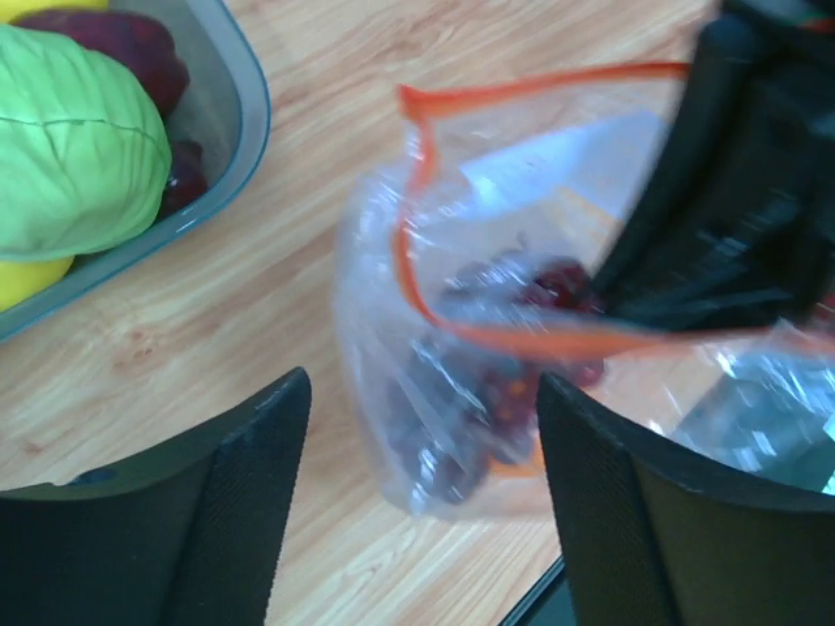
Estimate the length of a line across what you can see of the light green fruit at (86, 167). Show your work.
Actual span ≈ 8.2 cm
Edges: (86, 50), (86, 252)
Span in the image = 252 - 50 = 202 px
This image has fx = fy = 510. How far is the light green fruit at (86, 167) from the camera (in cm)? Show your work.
Distance from the camera = focal length · actual span / span in the image = 510 · 8.2 / 202 = 20.7 cm
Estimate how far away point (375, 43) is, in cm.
38.6
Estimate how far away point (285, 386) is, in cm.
12.9
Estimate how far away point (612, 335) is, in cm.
18.8
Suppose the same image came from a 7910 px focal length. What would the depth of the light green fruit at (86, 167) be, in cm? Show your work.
Distance from the camera = focal length · actual span / span in the image = 7910 · 8.2 / 202 = 321.1 cm
